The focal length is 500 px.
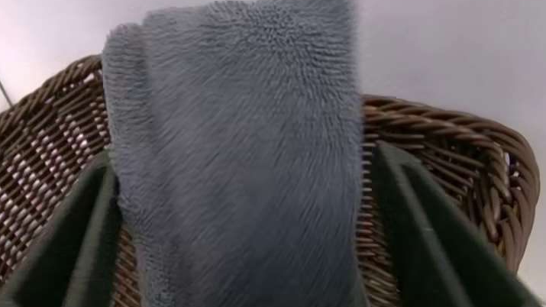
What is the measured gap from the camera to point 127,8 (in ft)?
1.077

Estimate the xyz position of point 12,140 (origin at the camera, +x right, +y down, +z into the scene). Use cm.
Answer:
(-17.4, -0.9, 31.1)

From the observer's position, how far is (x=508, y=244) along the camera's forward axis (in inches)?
7.13

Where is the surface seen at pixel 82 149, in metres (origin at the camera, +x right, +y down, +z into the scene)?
(-0.139, -0.003, 0.349)

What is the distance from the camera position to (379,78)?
25.2cm

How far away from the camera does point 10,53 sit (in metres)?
0.470

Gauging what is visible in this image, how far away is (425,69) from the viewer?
0.236m

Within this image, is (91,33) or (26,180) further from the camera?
(91,33)

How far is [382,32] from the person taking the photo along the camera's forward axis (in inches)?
9.28

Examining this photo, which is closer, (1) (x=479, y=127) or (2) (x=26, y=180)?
(1) (x=479, y=127)

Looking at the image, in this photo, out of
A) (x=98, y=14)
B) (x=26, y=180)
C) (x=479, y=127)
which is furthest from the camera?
(x=98, y=14)

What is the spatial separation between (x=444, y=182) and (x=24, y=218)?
0.260 m

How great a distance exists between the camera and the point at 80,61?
13.46 inches

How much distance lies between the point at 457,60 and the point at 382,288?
0.415ft

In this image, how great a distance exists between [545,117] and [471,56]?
1.51 inches

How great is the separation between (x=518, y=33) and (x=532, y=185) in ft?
0.191

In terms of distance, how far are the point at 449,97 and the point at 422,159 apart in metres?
0.030

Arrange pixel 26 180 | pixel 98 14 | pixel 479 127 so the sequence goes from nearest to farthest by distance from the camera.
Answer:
1. pixel 479 127
2. pixel 26 180
3. pixel 98 14

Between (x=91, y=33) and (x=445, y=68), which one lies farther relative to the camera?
(x=91, y=33)

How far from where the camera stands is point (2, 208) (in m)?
0.305

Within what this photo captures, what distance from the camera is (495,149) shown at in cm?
21.6

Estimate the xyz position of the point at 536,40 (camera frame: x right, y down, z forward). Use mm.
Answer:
(98, -42, 203)

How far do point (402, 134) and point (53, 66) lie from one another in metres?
0.330
